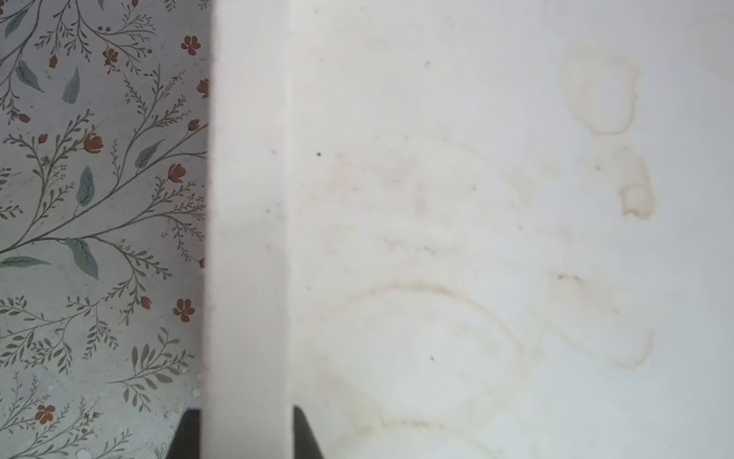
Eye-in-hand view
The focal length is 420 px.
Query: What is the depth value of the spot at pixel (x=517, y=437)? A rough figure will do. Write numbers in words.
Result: twelve centimetres
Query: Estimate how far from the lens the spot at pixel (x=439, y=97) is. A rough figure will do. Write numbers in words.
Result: twelve centimetres
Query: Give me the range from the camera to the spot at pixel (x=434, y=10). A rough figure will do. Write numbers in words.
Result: twelve centimetres
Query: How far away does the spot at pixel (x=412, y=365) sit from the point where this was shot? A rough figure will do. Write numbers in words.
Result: twelve centimetres
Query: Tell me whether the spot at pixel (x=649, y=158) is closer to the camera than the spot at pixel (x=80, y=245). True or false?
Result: true
